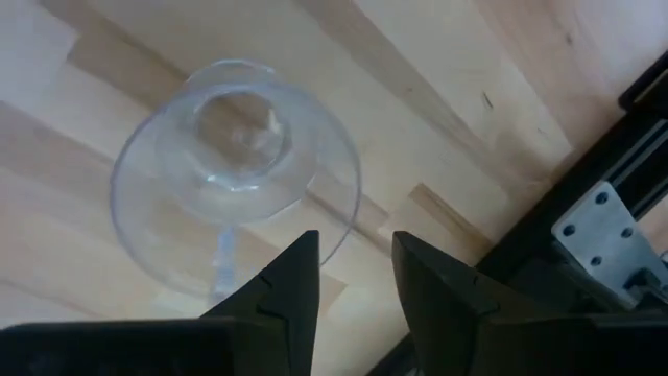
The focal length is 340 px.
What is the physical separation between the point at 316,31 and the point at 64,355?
0.162 meters

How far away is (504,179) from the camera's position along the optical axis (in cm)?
23.2

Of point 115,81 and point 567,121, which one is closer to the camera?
point 115,81

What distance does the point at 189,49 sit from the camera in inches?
6.11

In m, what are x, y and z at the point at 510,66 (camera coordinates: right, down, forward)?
(0.106, -0.072, 0.199)

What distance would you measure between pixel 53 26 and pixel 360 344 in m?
0.266

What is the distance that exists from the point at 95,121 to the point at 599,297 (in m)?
0.289

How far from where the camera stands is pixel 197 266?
0.203 meters

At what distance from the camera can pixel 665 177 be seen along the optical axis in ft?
0.794

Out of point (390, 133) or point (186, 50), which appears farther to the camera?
point (390, 133)

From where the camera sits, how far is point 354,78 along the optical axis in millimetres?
180

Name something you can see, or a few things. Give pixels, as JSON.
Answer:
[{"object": "clear cup", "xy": [235, 166]}]

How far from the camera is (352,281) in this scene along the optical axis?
0.237m

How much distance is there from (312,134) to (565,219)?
183 millimetres

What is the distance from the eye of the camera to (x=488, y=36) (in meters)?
0.188

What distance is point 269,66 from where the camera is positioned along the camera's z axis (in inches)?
6.57

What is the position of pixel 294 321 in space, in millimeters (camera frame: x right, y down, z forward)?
(-7, 24, 61)

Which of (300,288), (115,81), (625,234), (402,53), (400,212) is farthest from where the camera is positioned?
(625,234)
